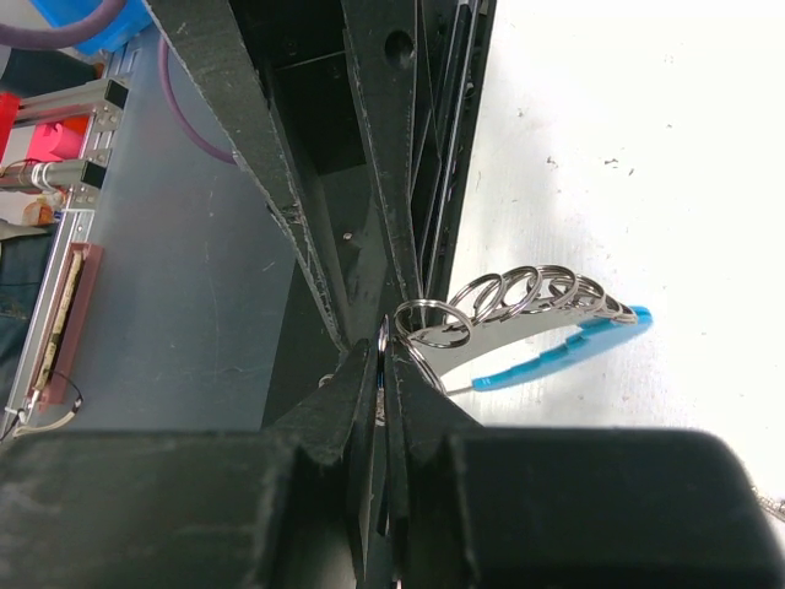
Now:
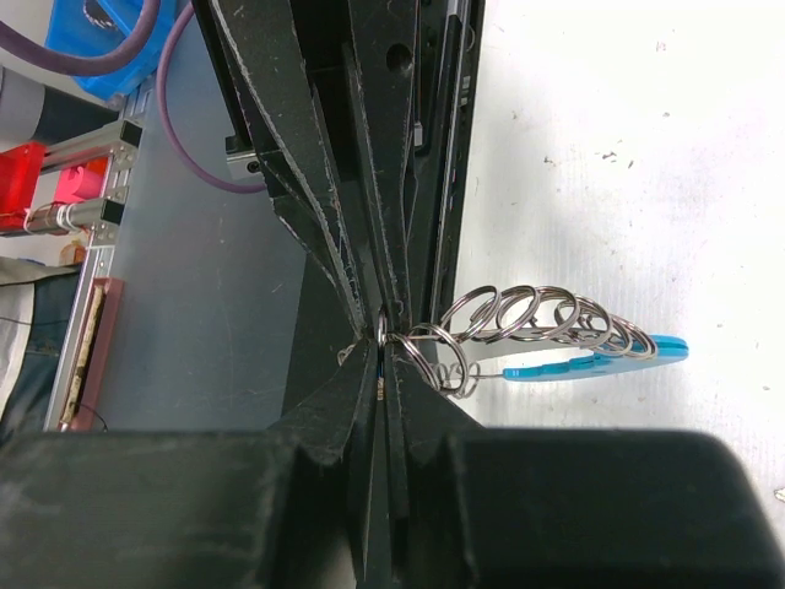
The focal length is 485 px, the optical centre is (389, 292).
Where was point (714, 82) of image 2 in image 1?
[716, 99]
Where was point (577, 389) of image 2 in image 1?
[564, 385]
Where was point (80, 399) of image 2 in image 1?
[54, 366]
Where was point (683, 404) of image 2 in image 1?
[664, 404]
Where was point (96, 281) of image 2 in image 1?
[74, 246]
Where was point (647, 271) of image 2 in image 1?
[639, 277]
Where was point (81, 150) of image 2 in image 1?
[60, 106]
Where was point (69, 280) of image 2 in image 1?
[39, 241]
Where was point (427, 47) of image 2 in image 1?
[437, 35]
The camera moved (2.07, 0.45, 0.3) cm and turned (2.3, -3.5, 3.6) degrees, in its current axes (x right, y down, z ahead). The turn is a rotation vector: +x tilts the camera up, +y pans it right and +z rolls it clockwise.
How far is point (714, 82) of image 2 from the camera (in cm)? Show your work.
In image 1: (716, 99)
Lens distortion: small
Without the rotation = (716, 99) rotated by (-2.3, 3.5, -3.6) degrees = (742, 92)
Disparity in x = 742 - 714 = 28 px
Pixels from centre = 742 - 389 = 353 px
Depth = (focal length * move right - pixels from centre * move ahead) / disparity = (485 * 2.07 - 353 * 0.3) / 28 = (1003.95 - 105.9) / 28 = 898.05 / 28 = 32.1 cm
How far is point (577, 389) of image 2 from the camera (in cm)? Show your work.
In image 1: (564, 385)
Lens distortion: small
Without the rotation = (564, 385) rotated by (-2.3, 3.5, -3.6) degrees = (606, 395)
Disparity in x = 606 - 577 = 29 px
Pixels from centre = 606 - 389 = 217 px
Depth = (focal length * move right - pixels from centre * move ahead) / disparity = (485 * 2.07 - 217 * 0.3) / 29 = (1003.95 - 65.1) / 29 = 938.85 / 29 = 32.4 cm
